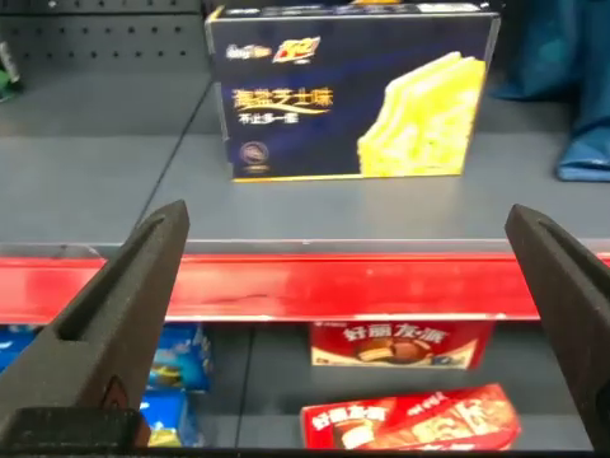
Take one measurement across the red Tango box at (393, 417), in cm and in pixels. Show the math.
Actual size ≈ 25.4 cm
Endpoints: (301, 417), (516, 417)
Size in the image = 516 − 301 = 215 px
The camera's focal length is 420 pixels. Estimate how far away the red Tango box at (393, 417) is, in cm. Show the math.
Depth = focal length × actual size ÷ size in the image = 420 × 25.4 ÷ 215 = 49.6 cm
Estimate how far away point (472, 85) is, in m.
0.286
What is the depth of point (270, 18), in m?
0.249
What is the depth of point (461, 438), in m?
0.473
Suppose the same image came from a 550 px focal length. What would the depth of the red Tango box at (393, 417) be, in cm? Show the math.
Depth = focal length × actual size ÷ size in the image = 550 × 25.4 ÷ 215 = 65.0 cm
